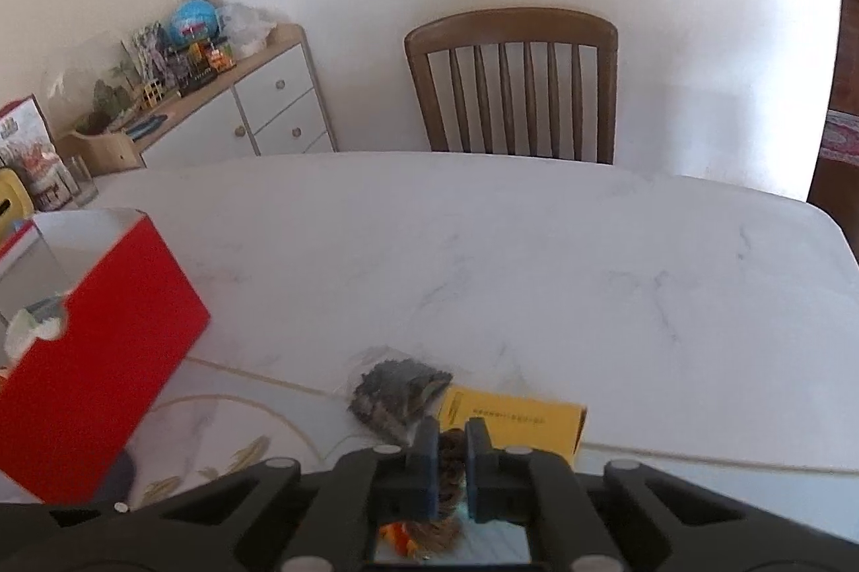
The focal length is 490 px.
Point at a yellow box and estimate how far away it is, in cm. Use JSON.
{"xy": [539, 424], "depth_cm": 22.8}
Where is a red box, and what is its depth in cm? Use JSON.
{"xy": [66, 412], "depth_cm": 24.3}
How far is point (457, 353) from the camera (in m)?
0.31
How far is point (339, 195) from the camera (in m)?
0.47
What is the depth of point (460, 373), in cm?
29.7
